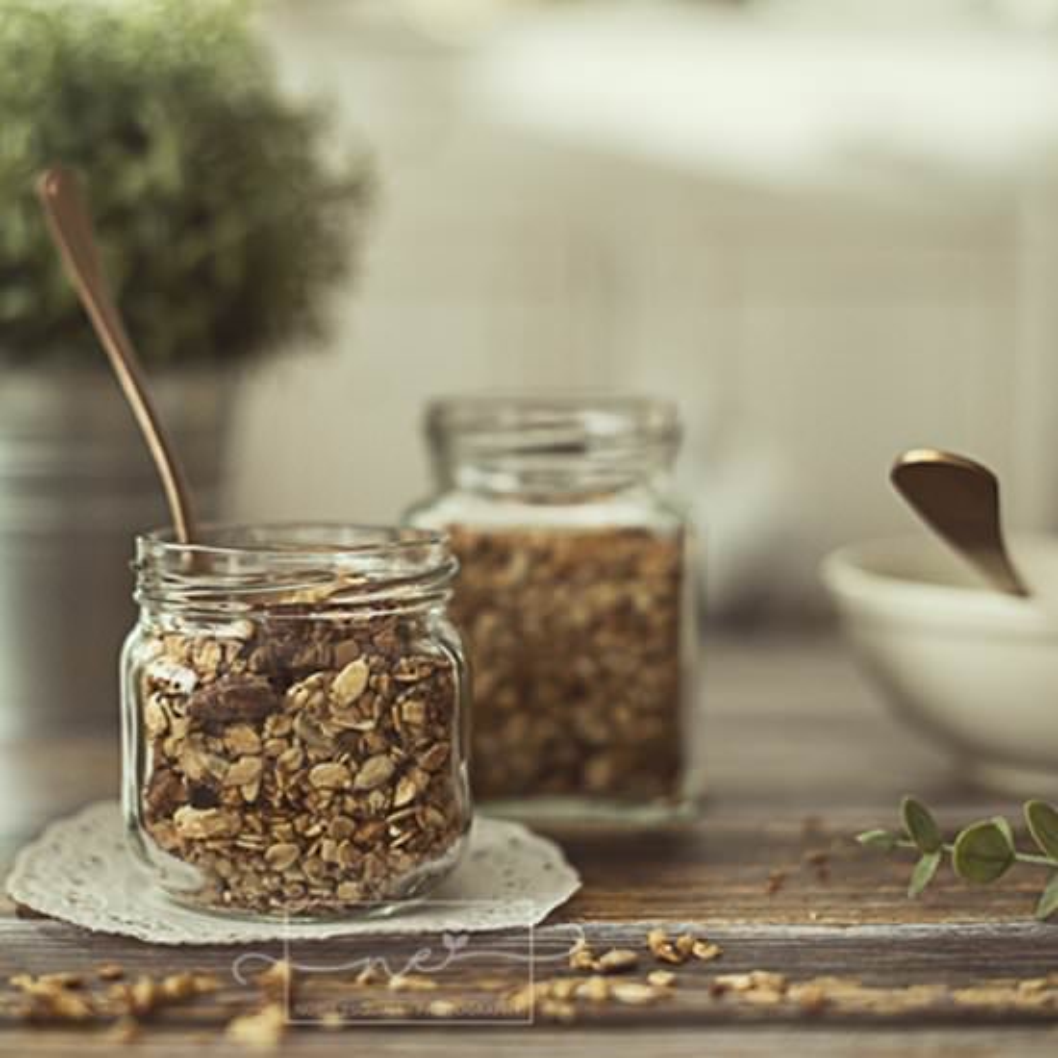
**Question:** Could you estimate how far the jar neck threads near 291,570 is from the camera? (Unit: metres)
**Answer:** It's about 0.633 metres away.

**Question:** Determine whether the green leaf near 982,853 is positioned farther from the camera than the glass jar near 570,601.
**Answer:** nope

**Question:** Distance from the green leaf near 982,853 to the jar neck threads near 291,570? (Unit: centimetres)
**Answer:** About 16.7 centimetres.

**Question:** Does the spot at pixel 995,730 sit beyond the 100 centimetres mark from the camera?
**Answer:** nope

